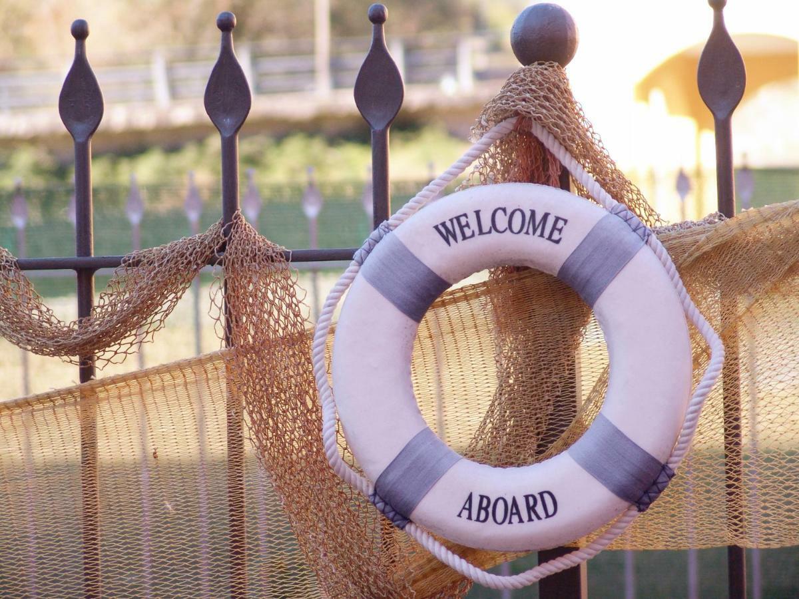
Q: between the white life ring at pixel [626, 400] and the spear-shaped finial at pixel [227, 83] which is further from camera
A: The spear-shaped finial sits farther back.
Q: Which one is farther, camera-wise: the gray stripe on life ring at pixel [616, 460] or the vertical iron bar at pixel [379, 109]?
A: I think the vertical iron bar.
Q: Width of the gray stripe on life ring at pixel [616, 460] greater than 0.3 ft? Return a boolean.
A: false
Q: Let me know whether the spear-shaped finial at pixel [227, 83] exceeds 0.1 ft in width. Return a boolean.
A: true
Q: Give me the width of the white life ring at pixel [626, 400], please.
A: Roughly 1.2 ft.
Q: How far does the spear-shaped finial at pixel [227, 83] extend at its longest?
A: Roughly 0.5 ft at its longest.
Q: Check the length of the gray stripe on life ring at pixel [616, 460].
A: Estimated 0.3 ft.
